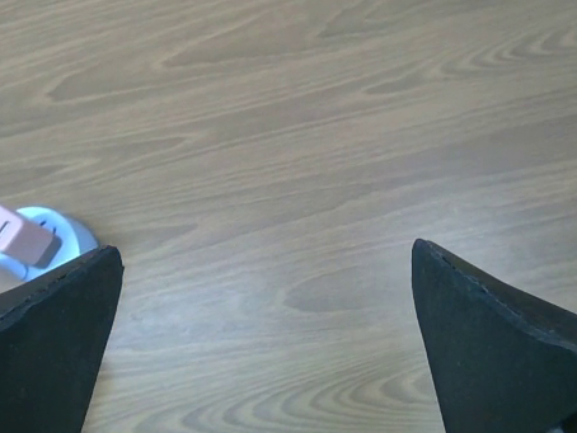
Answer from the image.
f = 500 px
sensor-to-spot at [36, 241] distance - 13.2 in
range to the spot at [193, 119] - 15.7 in
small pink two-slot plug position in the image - [1, 230]
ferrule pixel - not in the image
